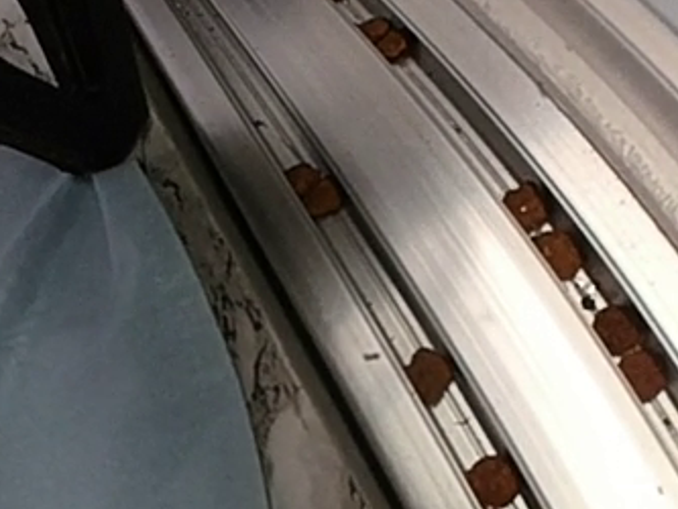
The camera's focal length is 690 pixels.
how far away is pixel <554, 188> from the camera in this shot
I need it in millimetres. Roughly 114 mm.
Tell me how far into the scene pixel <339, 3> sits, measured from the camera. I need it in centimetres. Roughly 15.0 cm.
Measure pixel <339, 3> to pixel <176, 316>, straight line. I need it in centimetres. Roughly 8.0 cm.
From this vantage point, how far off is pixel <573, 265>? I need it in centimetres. Roughly 11.2 cm.
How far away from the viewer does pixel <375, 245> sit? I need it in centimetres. Roughly 12.2 cm.
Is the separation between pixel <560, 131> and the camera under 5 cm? No.
